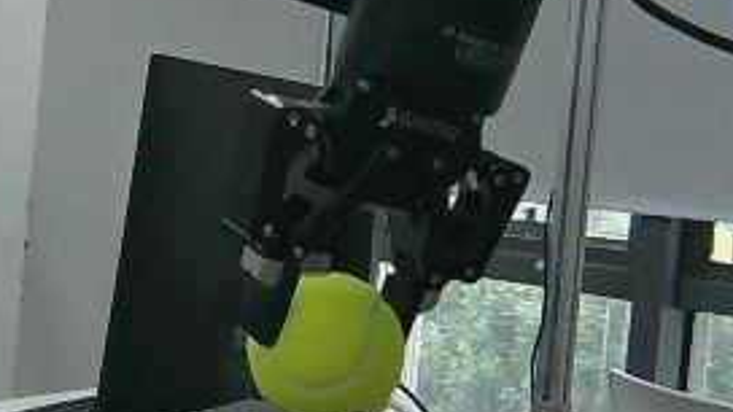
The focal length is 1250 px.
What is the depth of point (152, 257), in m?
1.047
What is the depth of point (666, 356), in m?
2.659
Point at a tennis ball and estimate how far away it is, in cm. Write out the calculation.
Position in the image: (330, 372)
Endpoints: (284, 411), (378, 297)
Size in pixels = √((378 - 284)² + (411 - 297)²) = 148 px
True size ≈ 6.2 cm
Distance from the camera = focal length · true size / size in pixels = 1250 · 6.2 / 148 = 52.4 cm
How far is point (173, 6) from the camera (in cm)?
266.3
